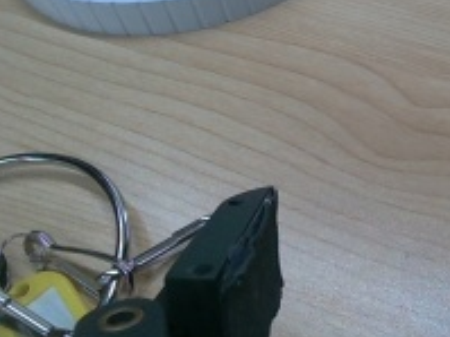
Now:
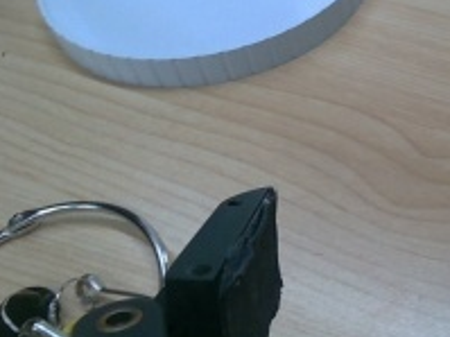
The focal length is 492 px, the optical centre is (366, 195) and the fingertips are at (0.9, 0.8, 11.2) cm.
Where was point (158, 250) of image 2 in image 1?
[118, 206]
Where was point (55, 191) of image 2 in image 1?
[8, 144]
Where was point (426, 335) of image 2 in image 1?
[412, 296]
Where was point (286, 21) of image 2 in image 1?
out of view
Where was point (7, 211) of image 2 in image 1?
out of view
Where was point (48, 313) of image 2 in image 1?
out of view
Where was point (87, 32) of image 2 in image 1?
out of view
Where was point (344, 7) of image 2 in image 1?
out of view
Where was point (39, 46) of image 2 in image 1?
out of view
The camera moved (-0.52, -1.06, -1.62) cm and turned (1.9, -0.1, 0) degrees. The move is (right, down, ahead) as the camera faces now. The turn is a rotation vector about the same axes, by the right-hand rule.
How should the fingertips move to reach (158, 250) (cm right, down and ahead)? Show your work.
Same point in image 1: (118, 206)
Lens distortion: small
Corrected for the turn = (118, 206) rotated by (-1.9, 0.1, 0) degrees = (119, 222)
Parallax in x = 119 - 158 = -39 px
Pixels from centre = 119 - 366 = -247 px
Depth = (focal length * move right - pixels from centre * move ahead) / parallax = (492 * (-0.52) - (-247) * (-1.62)) / (-39) = (-255.84 - 400.14) / (-39) = -655.98 / (-39) = 16.8 cm
Right of the camera = (x - centre x) * depth / focal length = (158 - 366) * 16.8 / 492 = -7.1 cm
Down from the camera = (y - centre y) * depth / focal length = (250 - 195) * 16.8 / 492 = 1.9 cm
From the fingertips = (right, down, depth) - fingertips = (-7.1, 1.9, 16.8) - (0.9, 0.8, 11.2) = (-8.0, 1.1, 5.6) cm
Between the fingers? no
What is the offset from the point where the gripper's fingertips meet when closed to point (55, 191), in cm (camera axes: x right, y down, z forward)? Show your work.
Same point in image 1: (8, 144)
Lens distortion: small
Corrected for the turn = (8, 144) rotated by (-1.9, 0.1, 0) degrees = (10, 160)
Parallax in x = 10 - 55 = -45 px
Pixels from centre = 10 - 366 = -356 px
Depth = (focal length * move right - pixels from centre * move ahead) / parallax = (492 * (-0.52) - (-356) * (-1.62)) / (-45) = (-255.84 - 576.72) / (-45) = -832.56 / (-45) = 18.5 cm
Right of the camera = (x - centre x) * depth / focal length = (55 - 366) * 18.5 / 492 = -11.7 cm
Down from the camera = (y - centre y) * depth / focal length = (191 - 195) * 18.5 / 492 = -0.2 cm
From the fingertips = (right, down, depth) - fingertips = (-11.7, -0.2, 18.5) - (0.9, 0.8, 11.2) = (-12.6, -1.0, 7.3) cm
Between the fingers? no
